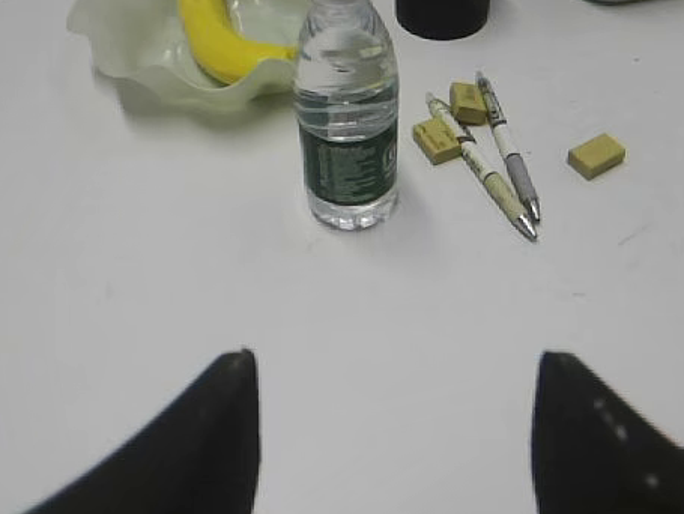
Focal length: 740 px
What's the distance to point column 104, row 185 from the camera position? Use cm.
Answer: 48.9
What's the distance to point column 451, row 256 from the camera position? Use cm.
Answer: 44.0
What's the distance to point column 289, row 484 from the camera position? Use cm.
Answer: 36.0
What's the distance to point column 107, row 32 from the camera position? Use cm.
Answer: 53.8
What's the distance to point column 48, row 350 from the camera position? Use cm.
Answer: 41.3
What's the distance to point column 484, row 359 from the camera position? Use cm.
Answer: 39.6
